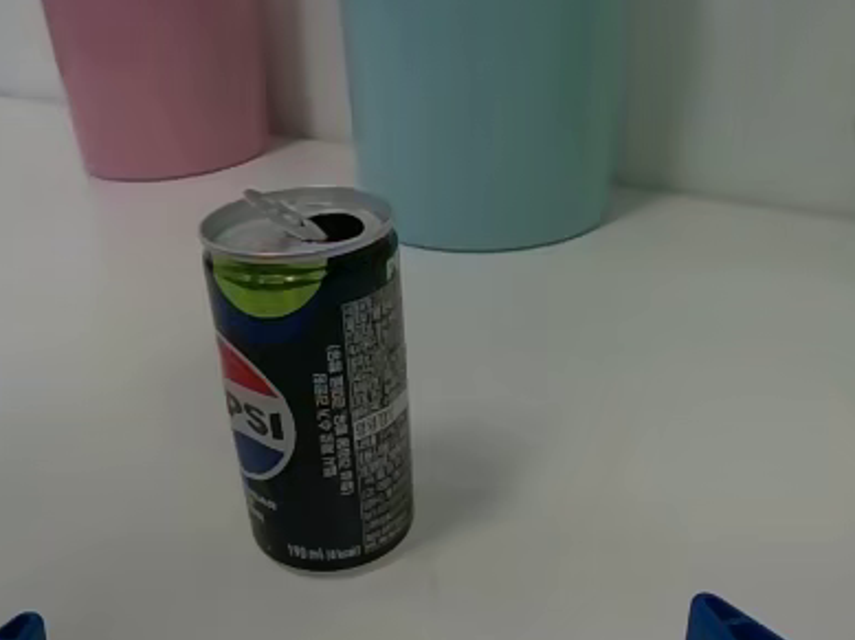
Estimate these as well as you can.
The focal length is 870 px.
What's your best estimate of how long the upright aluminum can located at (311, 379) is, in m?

0.113

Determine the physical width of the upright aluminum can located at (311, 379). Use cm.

5.2

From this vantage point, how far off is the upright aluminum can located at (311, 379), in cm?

22.5

